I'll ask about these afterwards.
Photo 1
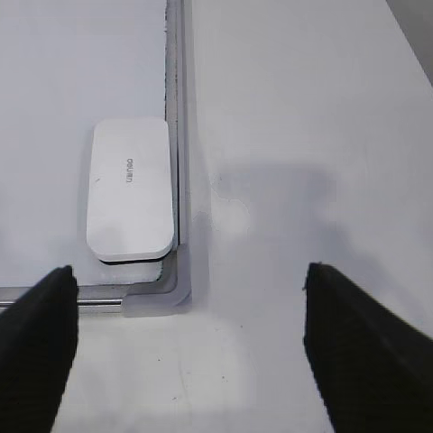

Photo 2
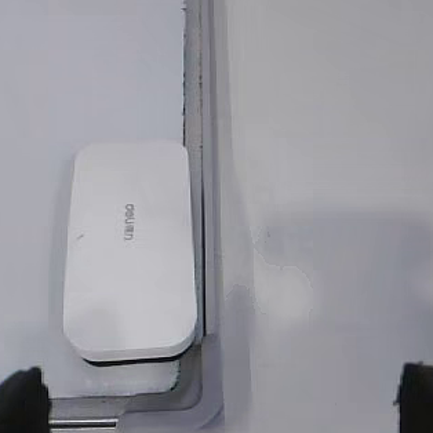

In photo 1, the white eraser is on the left.
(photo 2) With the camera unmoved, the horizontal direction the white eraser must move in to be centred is right.
